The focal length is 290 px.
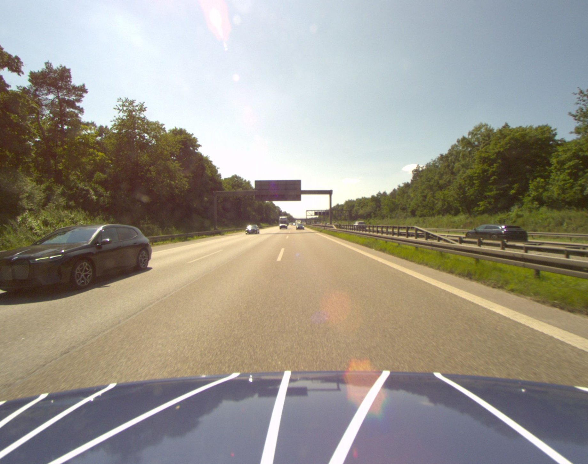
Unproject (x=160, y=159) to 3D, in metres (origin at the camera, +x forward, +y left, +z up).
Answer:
(35.03, 16.40, 8.82)

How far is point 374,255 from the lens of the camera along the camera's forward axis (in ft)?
45.5

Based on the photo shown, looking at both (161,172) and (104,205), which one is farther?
(161,172)

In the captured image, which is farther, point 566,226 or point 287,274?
point 566,226

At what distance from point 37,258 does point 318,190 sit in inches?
1680

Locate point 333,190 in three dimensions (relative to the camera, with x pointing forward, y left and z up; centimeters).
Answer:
(4767, -637, 678)

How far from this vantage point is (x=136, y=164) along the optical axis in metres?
33.8

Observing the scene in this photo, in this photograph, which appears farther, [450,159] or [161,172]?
[450,159]

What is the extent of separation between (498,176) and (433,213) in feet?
80.0

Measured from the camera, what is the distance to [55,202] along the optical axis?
23.4 meters

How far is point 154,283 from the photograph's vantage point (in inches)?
339

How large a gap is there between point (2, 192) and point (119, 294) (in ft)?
62.9

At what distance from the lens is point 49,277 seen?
687 centimetres

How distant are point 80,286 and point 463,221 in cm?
5535

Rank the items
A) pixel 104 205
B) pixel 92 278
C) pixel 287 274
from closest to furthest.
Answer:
pixel 92 278 → pixel 287 274 → pixel 104 205

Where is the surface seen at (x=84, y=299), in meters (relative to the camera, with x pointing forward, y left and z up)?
(6.89, 5.02, -1.61)

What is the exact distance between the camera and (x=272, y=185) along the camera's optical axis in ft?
160

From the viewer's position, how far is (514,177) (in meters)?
41.9

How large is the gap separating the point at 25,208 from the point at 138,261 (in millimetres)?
15619

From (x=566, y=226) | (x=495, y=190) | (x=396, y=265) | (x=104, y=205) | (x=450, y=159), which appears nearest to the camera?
(x=396, y=265)

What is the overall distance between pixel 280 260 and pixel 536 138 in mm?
45439

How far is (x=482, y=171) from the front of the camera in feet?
148

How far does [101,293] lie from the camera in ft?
24.6
